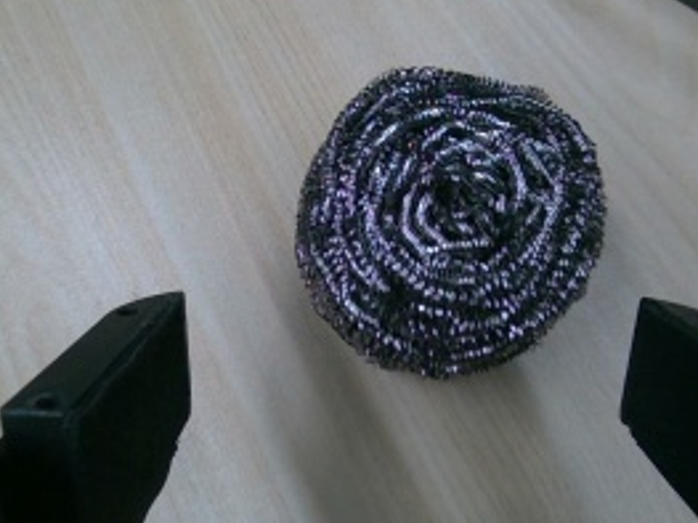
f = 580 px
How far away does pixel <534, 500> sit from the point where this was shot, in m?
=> 0.125 meters
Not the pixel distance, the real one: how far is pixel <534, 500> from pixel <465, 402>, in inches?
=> 1.0 inches
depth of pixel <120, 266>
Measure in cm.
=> 14.3 centimeters
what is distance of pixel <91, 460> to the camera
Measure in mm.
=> 64 millimeters
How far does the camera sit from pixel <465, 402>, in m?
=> 0.130 meters
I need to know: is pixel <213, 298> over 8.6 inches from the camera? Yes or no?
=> no
